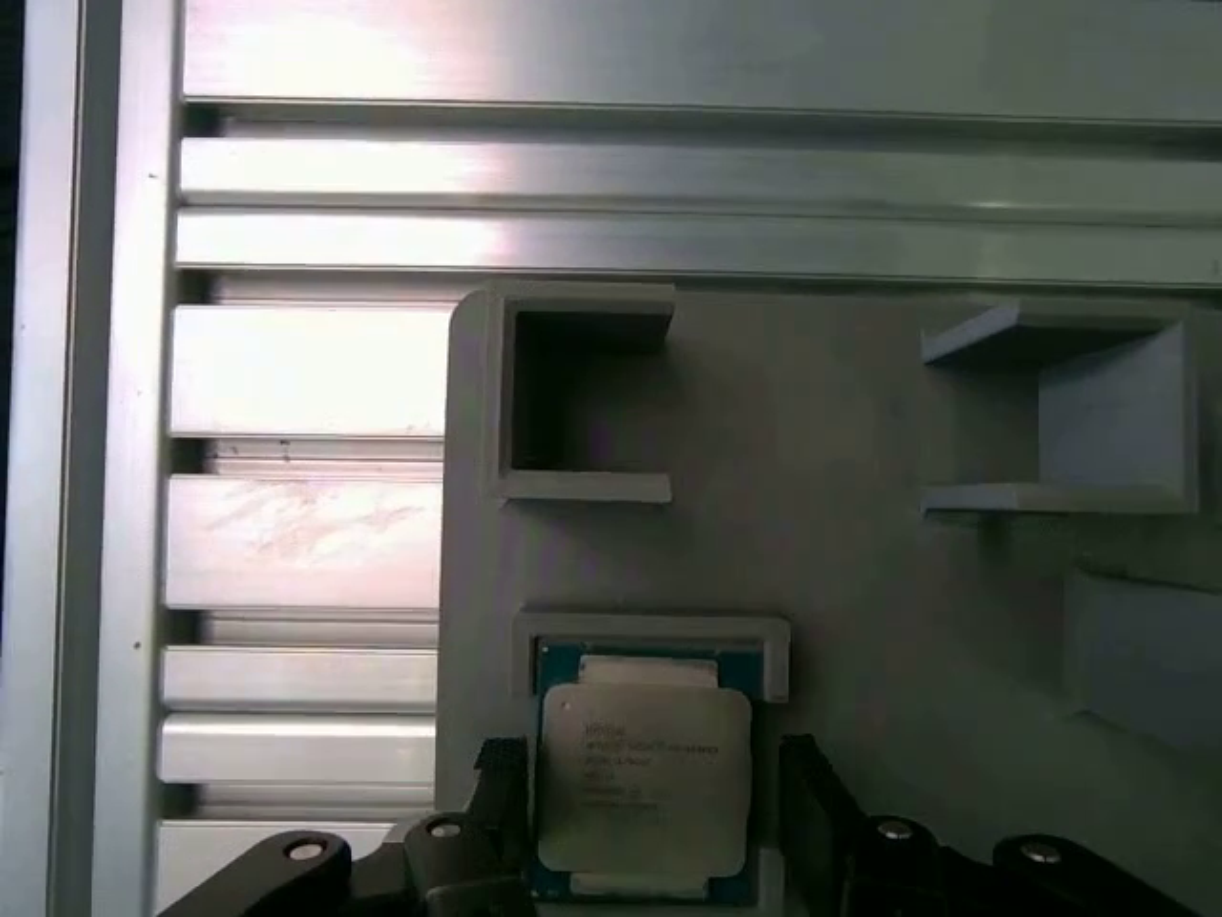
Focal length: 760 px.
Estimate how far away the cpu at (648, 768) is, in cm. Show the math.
Physical size ≈ 4.4 cm
Opposite edges: (537, 767), (751, 770)
Size in pixels = √((751 - 537)² + (770 - 767)²) = 214 px
Depth = focal length · physical size / size in pixels = 760 · 4.4 / 214 = 15.6 cm
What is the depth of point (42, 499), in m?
0.174
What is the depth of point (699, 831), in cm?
15.3
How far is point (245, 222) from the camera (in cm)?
17.8
